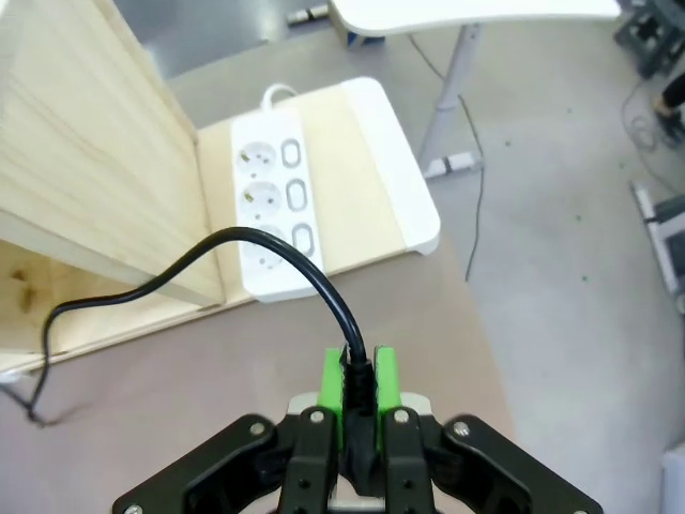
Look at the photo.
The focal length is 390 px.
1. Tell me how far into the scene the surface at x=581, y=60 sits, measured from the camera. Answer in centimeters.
152.7
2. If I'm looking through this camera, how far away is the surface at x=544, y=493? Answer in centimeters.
6.9
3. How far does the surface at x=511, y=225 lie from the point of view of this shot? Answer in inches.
52.6
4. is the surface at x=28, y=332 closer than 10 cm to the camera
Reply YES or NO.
NO
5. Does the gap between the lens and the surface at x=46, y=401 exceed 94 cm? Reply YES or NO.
NO
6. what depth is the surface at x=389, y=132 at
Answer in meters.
0.377
